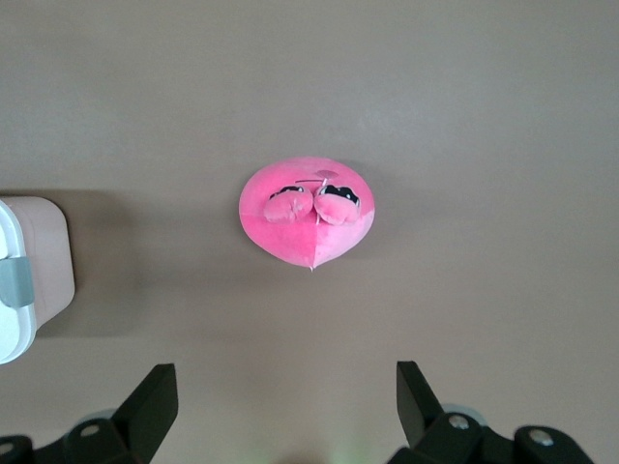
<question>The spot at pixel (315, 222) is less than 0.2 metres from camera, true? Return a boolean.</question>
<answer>False</answer>
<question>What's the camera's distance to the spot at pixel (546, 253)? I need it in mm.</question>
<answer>610 millimetres</answer>
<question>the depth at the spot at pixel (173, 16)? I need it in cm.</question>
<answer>55.0 centimetres</answer>
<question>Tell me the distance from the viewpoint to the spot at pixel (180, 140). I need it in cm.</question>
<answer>58.5 centimetres</answer>
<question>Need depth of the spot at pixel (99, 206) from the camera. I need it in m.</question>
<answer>0.606 metres</answer>
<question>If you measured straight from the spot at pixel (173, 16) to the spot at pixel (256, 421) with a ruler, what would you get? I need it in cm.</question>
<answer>68.7 centimetres</answer>
